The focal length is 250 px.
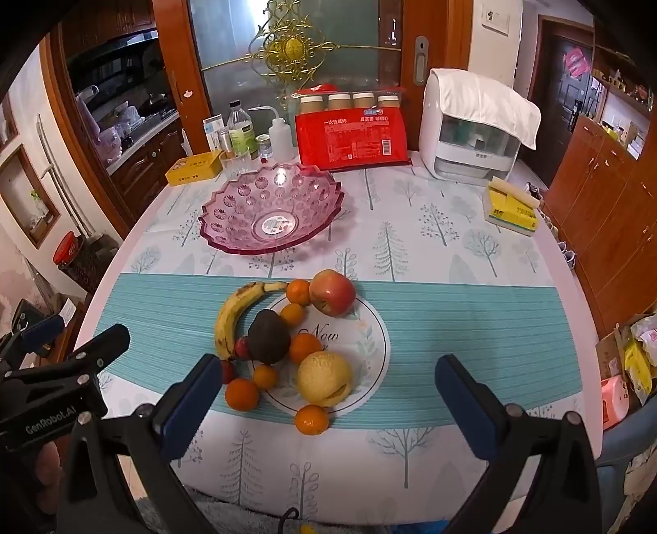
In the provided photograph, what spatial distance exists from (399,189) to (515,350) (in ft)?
1.415

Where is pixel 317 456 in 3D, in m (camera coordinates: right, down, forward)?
(-0.016, 0.219, 0.261)

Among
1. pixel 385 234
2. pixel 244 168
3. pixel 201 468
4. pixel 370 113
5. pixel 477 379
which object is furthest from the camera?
pixel 244 168

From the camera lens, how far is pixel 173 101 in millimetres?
1379

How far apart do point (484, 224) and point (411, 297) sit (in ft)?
0.931

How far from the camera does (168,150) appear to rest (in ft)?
4.497

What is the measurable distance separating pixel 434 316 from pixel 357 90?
668mm

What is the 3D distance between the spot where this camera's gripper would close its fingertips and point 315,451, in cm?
22.4

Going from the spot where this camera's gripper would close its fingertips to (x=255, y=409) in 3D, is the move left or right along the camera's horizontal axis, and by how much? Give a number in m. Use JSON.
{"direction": "left", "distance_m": 0.102}

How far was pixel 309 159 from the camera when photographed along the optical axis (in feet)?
1.837

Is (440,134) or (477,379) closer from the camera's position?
(477,379)

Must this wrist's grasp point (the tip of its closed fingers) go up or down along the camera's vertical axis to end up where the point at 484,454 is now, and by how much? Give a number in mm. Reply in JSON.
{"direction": "down", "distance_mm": 23}

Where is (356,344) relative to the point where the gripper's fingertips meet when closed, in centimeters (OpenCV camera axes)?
(3.7, 5.2, 21.9)

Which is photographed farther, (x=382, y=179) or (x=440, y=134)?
(x=382, y=179)

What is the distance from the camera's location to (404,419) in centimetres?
28.3

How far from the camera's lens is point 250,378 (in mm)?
323

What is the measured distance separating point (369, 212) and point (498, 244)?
293 mm

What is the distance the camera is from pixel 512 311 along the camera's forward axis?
14.01 inches

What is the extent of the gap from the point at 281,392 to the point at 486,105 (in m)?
0.682

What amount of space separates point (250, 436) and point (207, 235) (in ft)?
1.072

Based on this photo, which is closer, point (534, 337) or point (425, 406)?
point (425, 406)

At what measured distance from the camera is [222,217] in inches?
18.28

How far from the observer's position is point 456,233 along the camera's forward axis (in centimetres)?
46.5

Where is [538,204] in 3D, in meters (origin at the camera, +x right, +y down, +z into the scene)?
(0.492, -0.184, 0.418)

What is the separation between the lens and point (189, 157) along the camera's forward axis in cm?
65.5

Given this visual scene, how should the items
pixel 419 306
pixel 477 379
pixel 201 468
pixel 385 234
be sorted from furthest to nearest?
pixel 385 234 > pixel 419 306 > pixel 477 379 > pixel 201 468

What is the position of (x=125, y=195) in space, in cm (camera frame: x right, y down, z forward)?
(-122.2, -52.0, 106.0)
